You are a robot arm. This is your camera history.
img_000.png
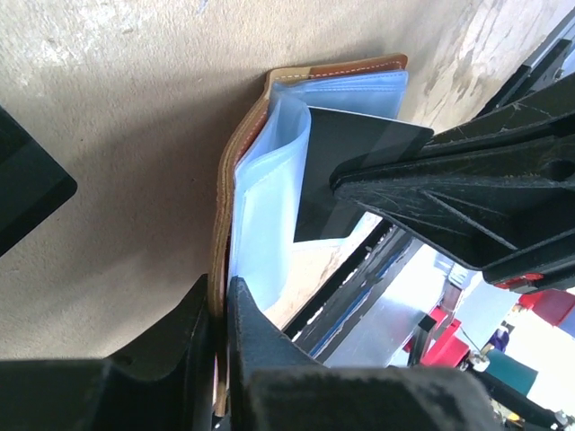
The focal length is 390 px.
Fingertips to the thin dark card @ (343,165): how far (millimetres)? Approximately 73 mm.
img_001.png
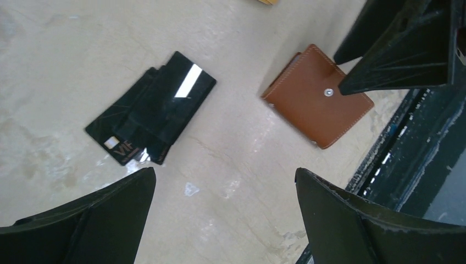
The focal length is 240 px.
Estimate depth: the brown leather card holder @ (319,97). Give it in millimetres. Approximately 266 mm.
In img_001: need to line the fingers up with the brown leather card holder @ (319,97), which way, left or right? Right.
